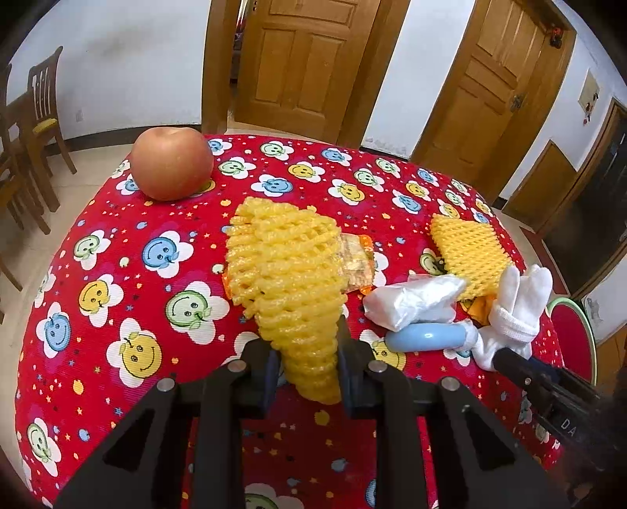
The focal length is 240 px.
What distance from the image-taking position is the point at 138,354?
102 mm

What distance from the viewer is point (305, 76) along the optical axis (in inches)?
47.07

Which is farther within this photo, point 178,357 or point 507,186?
point 507,186

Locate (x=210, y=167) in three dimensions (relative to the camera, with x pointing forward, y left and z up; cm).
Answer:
(19.1, 8.9, 8.2)

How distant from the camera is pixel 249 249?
8.9cm

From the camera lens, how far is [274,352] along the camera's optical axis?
8.8cm

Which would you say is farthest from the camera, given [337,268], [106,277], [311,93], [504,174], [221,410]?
[504,174]

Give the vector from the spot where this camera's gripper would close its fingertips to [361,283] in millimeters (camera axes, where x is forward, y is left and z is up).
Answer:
(21, -33, 20)

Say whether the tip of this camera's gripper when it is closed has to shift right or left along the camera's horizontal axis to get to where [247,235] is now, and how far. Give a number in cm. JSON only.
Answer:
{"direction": "left", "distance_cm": 2.5}

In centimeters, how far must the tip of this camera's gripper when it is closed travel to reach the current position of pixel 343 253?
5.3

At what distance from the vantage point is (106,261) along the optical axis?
129 millimetres

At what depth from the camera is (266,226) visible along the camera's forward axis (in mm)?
90

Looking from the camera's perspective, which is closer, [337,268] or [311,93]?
[337,268]

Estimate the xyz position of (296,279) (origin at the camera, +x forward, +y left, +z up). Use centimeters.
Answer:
(8.7, 0.5, -0.7)

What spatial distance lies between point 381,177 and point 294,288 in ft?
0.754

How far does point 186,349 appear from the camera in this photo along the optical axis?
0.371 ft

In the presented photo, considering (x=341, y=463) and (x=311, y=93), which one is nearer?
(x=341, y=463)

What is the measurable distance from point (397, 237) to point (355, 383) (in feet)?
0.529

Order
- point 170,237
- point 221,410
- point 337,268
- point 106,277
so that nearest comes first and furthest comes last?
point 221,410 < point 337,268 < point 106,277 < point 170,237

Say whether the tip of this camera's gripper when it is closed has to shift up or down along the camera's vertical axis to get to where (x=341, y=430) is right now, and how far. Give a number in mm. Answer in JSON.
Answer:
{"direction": "down", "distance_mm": 57}

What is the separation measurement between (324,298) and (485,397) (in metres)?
0.158

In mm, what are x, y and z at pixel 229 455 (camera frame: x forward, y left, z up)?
(40, 19, -47)

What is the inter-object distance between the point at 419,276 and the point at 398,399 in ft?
0.459

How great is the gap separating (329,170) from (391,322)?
7.33 inches

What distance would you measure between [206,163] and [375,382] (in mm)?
200

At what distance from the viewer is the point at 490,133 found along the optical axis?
1344mm

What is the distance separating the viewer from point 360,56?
1.011 meters
